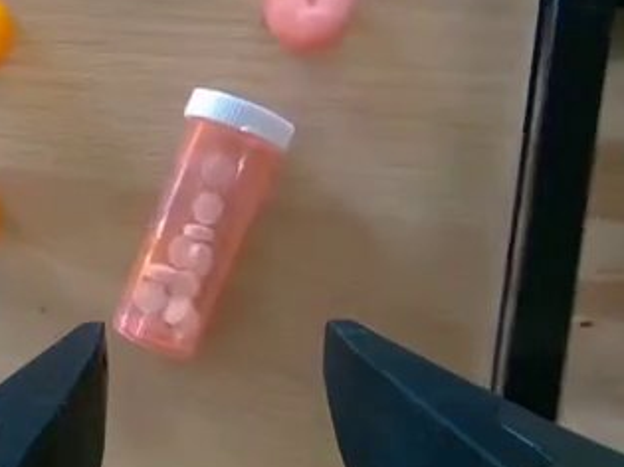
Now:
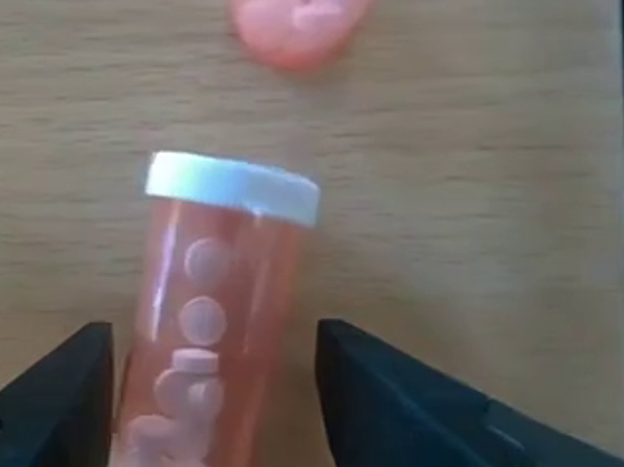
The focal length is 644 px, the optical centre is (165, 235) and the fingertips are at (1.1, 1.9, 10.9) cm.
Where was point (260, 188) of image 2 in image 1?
[256, 119]
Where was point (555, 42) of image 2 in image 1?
[483, 52]
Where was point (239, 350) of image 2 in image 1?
[226, 230]
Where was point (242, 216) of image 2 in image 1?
[241, 137]
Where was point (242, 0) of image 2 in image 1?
[270, 0]
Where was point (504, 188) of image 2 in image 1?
[430, 149]
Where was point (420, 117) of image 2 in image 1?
[381, 93]
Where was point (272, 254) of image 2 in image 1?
[256, 166]
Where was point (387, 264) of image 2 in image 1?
[341, 190]
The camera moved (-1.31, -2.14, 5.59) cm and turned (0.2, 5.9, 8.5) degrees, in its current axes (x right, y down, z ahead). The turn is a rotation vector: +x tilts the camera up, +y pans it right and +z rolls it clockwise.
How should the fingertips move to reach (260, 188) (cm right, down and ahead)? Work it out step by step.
Match in image 1: (256, 119)
Lens distortion: small
Corrected for the turn = (256, 119) rotated by (-0.2, -5.9, -8.5) degrees = (172, 115)
Disparity in x = 172 - 260 = -88 px
Pixels from centre = 172 - 165 = 7 px
Depth = (focal length × move right - pixels from centre × move ahead) / disparity = (644 × (-1.31) - 7 × 5.59) / (-88) = (-843.64 - 39.13) / (-88) = -882.77 / (-88) = 10.0 cm
Right of the camera = (x - centre x) × depth / focal length = (260 - 165) × 10.0 / 644 = 1.5 cm
Down from the camera = (y - centre y) × depth / focal length = (188 - 235) × 10.0 / 644 = -0.7 cm
Offset = (right, down, depth) - fingertips = (1.5, -0.7, 10.0) - (1.1, 1.9, 10.9) = (0.4, -2.6, -0.9) cm
Would the fingertips close on that exact spot? no
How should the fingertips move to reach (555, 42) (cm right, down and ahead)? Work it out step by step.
Match in image 1: (483, 52)
Lens distortion: small
Corrected for the turn = (483, 52) rotated by (-0.2, -5.9, -8.5) degrees = (376, 24)
Disparity in x = 376 - 555 = -179 px
Pixels from centre = 376 - 165 = 211 px
Depth = (focal length × move right - pixels from centre × move ahead) / disparity = (644 × (-1.31) - 211 × 5.59) / (-179) = (-843.64 - 1179.49) / (-179) = -2023.13 / (-179) = 11.3 cm
Right of the camera = (x - centre x) × depth / focal length = (555 - 165) × 11.3 / 644 = 6.8 cm
Down from the camera = (y - centre y) × depth / focal length = (42 - 235) × 11.3 / 644 = -3.4 cm
Offset = (right, down, depth) - fingertips = (6.8, -3.4, 11.3) - (1.1, 1.9, 10.9) = (5.7, -5.3, 0.4) cm
Would the fingertips close on that exact spot? no
